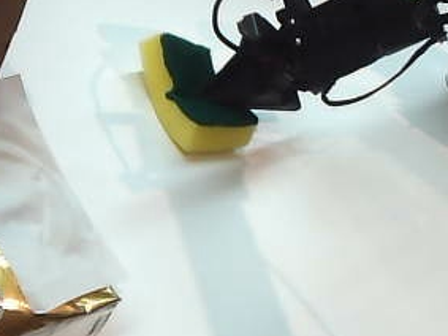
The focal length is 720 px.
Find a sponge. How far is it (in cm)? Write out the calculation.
Position in the image: (178, 72)
Opposite edges: (150, 38), (229, 149)
Span in pixels = sqrt((229 - 150)^2 + (149 - 38)^2) = 136 px
Physical span: about 10.6 cm
Distance from the camera = focal length * physical span / span in pixels = 720 * 10.6 / 136 = 56.1 cm
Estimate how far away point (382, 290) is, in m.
0.599
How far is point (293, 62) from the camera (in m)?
0.545
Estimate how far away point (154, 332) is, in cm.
44.5
